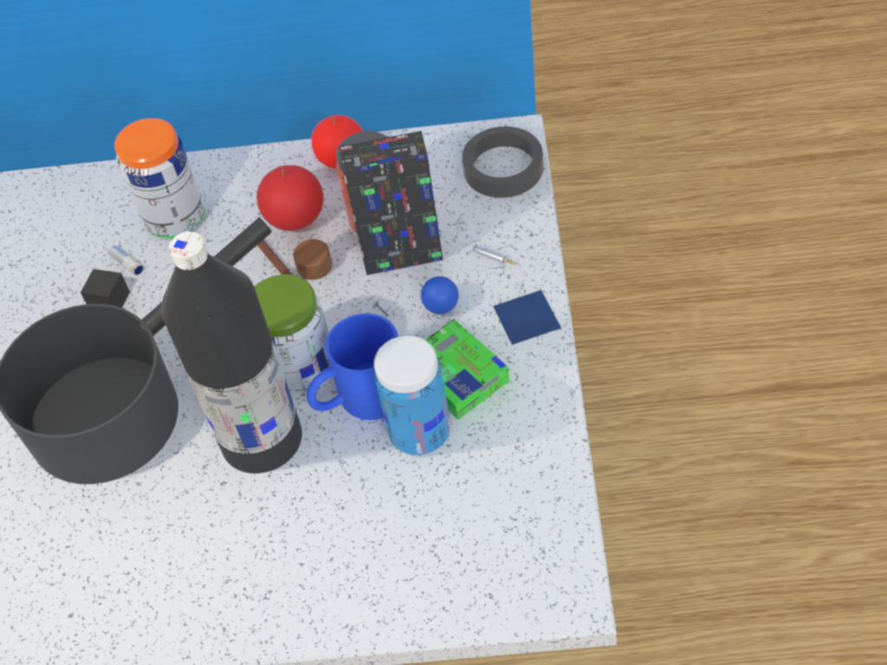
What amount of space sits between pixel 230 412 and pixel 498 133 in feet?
1.76

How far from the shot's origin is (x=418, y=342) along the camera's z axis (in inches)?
49.04

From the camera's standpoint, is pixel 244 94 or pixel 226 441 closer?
pixel 226 441

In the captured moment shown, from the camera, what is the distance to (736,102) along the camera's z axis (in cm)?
271.9

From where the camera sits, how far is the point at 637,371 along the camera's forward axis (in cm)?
232.1

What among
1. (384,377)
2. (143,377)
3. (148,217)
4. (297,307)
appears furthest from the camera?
(148,217)

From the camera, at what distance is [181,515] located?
4.270 feet

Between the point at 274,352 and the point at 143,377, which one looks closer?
the point at 274,352

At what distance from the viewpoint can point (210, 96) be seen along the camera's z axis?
6.348ft

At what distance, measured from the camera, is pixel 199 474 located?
1330mm

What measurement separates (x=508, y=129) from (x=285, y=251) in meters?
0.31

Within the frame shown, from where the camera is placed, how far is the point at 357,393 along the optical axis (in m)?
1.31

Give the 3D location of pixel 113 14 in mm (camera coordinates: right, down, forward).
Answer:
(-468, -452, 1805)

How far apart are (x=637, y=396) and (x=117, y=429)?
1216 mm

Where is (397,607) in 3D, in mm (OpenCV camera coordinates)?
(-44, 263, 1216)

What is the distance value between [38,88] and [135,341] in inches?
27.18

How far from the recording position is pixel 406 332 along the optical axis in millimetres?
1418
